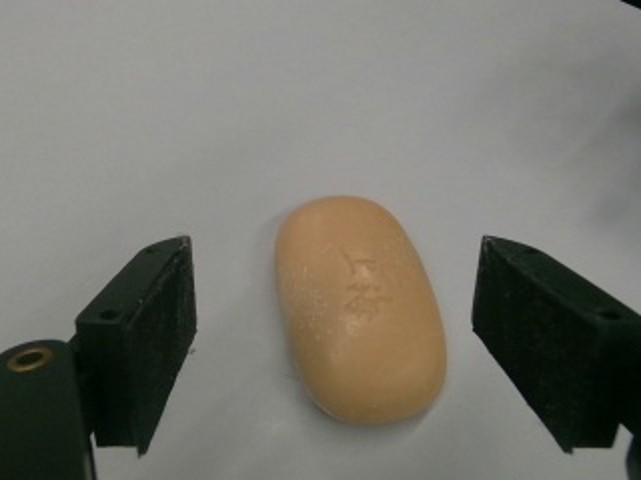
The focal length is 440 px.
Point to an oval peach-coloured soap bar. If something is missing from the image, reply 'can't see it'.
(x=359, y=305)
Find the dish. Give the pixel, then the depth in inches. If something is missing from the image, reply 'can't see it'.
can't see it
What's the camera's distance to the spot at (x=13, y=323)? No need to be exact.
About 6 in.
